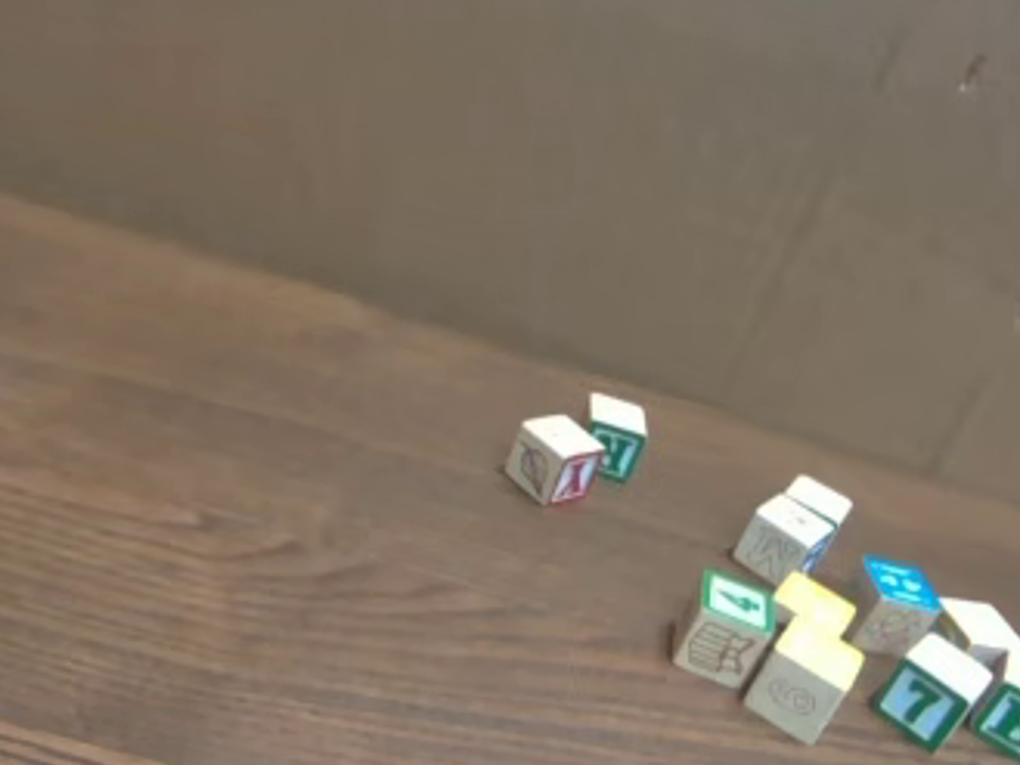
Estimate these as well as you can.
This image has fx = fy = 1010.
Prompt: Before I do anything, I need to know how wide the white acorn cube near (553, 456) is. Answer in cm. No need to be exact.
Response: 4

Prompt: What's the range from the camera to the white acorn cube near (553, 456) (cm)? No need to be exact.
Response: 47

